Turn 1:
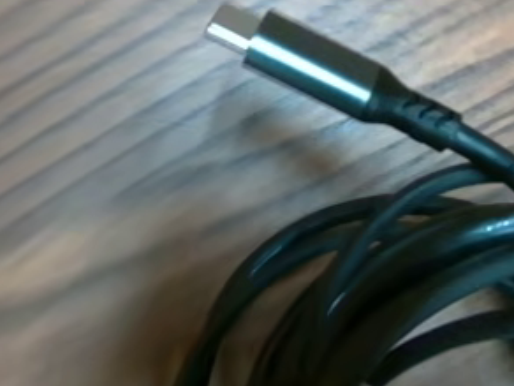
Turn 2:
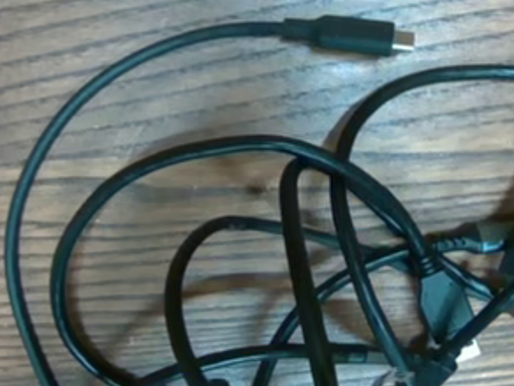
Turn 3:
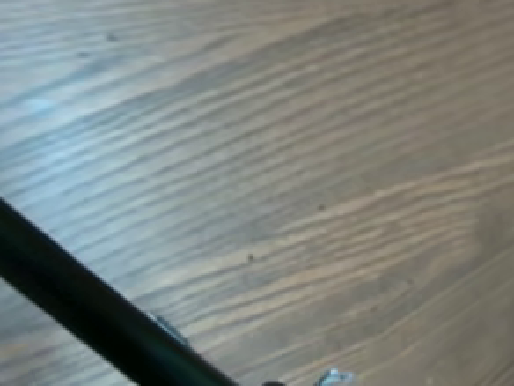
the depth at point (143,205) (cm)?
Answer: It's about 32.0 centimetres away.
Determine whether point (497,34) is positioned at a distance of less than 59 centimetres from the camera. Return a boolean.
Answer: true
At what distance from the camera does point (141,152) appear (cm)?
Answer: 32.1 centimetres.
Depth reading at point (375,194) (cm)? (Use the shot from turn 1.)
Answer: Around 13.5 centimetres.
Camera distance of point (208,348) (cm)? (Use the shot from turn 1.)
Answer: Somewhere near 12.5 centimetres.
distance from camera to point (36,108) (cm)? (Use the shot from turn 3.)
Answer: 30.1 centimetres from the camera.
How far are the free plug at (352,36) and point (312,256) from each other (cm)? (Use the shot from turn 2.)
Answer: Straight line: 7.5 centimetres.
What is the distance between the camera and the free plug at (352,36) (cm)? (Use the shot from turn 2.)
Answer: It's roughly 18.0 centimetres from the lens.
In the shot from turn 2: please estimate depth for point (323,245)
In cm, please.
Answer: It's 19.7 centimetres away.
